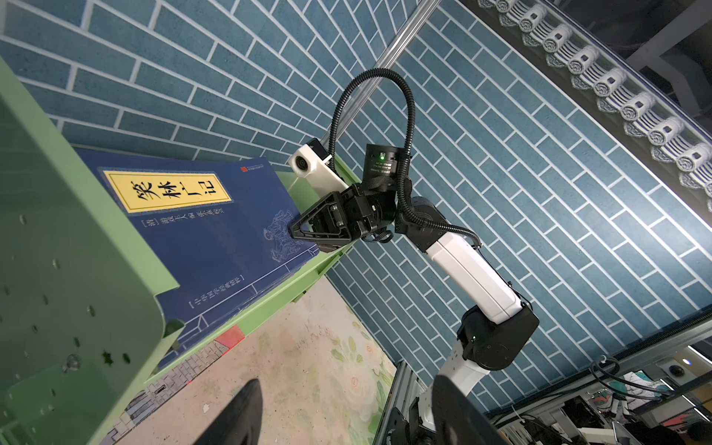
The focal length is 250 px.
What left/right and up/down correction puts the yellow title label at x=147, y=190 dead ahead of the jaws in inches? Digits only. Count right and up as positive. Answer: -5.8, 1.4
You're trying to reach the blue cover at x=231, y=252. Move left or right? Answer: left
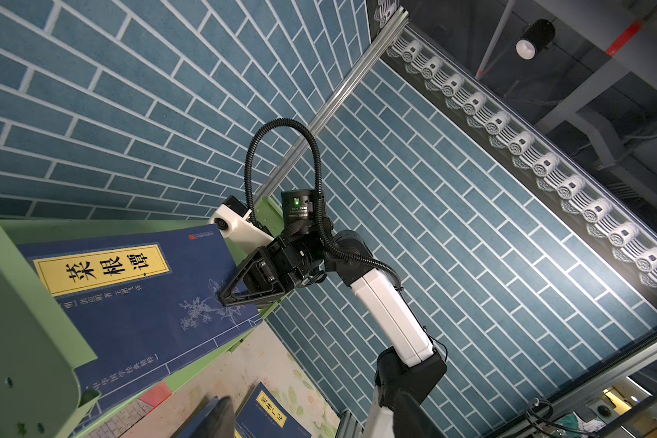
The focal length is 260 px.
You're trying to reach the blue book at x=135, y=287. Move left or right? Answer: left
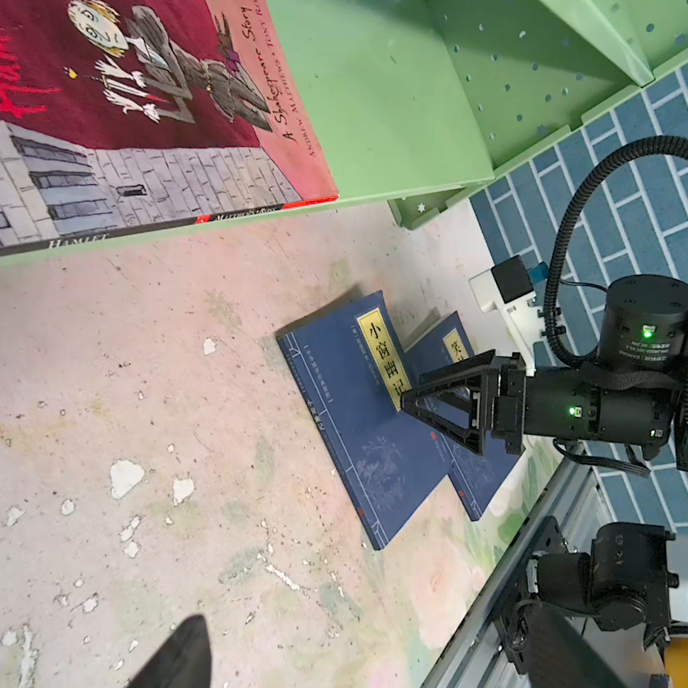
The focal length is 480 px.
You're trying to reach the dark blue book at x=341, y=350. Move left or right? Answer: left
